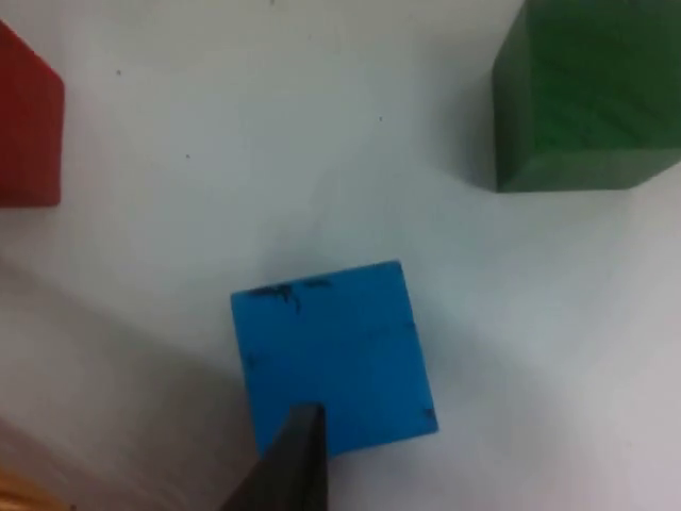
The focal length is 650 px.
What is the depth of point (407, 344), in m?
0.17
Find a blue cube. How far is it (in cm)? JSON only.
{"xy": [332, 357], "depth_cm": 17.5}
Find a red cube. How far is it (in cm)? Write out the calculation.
Pixel: (27, 121)
Edges: (32, 50), (32, 205)
Apparent span = 205 - 50 = 155 px
Physical span ≈ 5.2 cm
Distance = focal length · physical span / apparent span = 650 · 5.2 / 155 = 21.8 cm
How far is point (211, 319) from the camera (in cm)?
22.7
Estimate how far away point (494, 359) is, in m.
0.22
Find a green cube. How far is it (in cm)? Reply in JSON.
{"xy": [580, 96], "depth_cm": 18.5}
